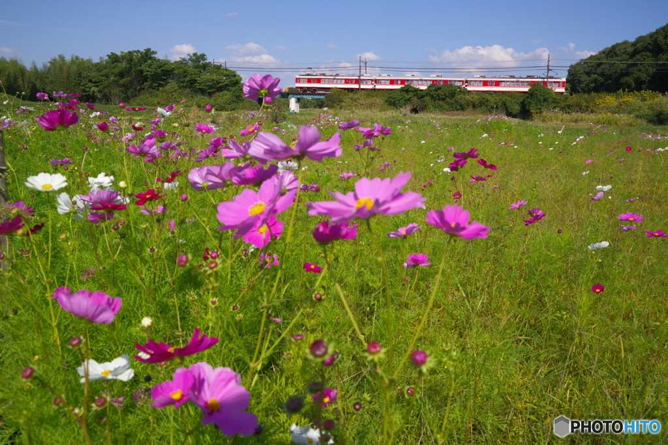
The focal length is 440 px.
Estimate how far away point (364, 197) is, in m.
0.39
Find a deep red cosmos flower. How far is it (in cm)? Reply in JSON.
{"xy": [172, 351], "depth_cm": 37.7}
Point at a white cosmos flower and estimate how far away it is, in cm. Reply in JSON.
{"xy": [107, 369], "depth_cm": 47.8}
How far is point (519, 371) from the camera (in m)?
0.71
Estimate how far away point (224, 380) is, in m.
0.36
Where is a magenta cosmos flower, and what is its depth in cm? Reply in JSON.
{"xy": [370, 200], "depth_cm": 37.9}
